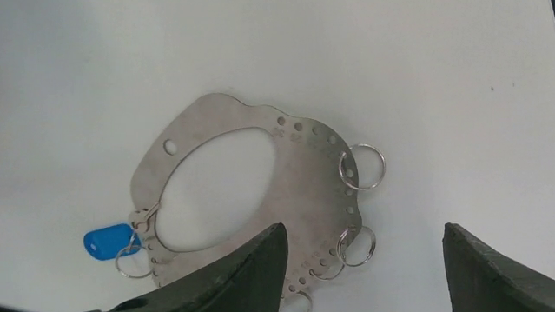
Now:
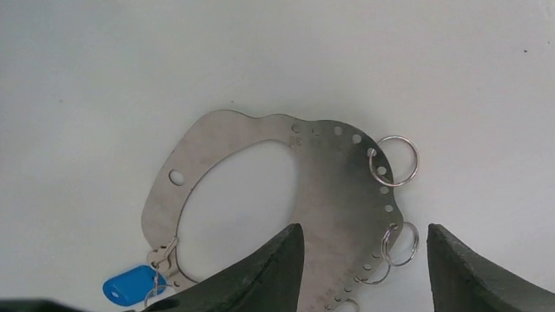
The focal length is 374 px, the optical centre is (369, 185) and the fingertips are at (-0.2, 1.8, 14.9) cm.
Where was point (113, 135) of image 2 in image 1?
[123, 98]
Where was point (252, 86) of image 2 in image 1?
[250, 76]
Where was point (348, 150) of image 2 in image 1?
[323, 149]
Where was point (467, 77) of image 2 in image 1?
[439, 102]
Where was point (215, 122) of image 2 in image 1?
[213, 104]
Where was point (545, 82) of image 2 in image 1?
[507, 120]
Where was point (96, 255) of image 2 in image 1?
[84, 206]
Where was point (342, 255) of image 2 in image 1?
[302, 247]
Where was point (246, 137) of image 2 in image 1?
[236, 121]
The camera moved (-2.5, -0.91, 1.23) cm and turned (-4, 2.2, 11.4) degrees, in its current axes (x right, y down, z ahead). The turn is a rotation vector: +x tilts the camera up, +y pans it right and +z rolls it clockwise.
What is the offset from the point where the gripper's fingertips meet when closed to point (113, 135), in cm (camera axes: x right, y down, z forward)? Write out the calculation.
Match in image 1: (123, 98)
Lens distortion: small
Without the rotation = (123, 98) rotated by (4, -2.2, -11.4) degrees = (82, 122)
Parallax in x = 82 - 113 = -31 px
Pixels from centre = 82 - 369 = -287 px
Depth = (focal length · move right - pixels from centre · move ahead) / parallax = (374 · (-2.5) - (-287) · 1.23) / (-31) = (-935 - (-353.01)) / (-31) = -581.99 / (-31) = 18.8 cm
Right of the camera ≈ -13.0 cm
Down from the camera ≈ -2.6 cm
Offset = (right, down, depth) - fingertips = (-13.0, -2.6, 18.8) - (-0.2, 1.8, 14.9) = (-12.8, -4.4, 3.9) cm
Is that point where the fingertips would close? no
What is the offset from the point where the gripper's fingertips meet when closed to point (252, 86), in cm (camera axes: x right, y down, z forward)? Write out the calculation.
Match in image 1: (250, 76)
Lens distortion: small
Without the rotation = (250, 76) rotated by (4, -2.2, -11.4) degrees = (209, 74)
Parallax in x = 209 - 252 = -43 px
Pixels from centre = 209 - 369 = -160 px
Depth = (focal length · move right - pixels from centre · move ahead) / parallax = (374 · (-2.5) - (-160) · 1.23) / (-43) = (-935 - (-196.8)) / (-43) = -738.2 / (-43) = 17.2 cm
Right of the camera = (x - centre x) · depth / focal length = (252 - 369) · 17.2 / 374 = -5.4 cm
Down from the camera = (y - centre y) · depth / focal length = (86 - 185) · 17.2 / 374 = -4.6 cm
Offset = (right, down, depth) - fingertips = (-5.4, -4.6, 17.2) - (-0.2, 1.8, 14.9) = (-5.2, -6.4, 2.3) cm
Is that point where the fingertips would close? no
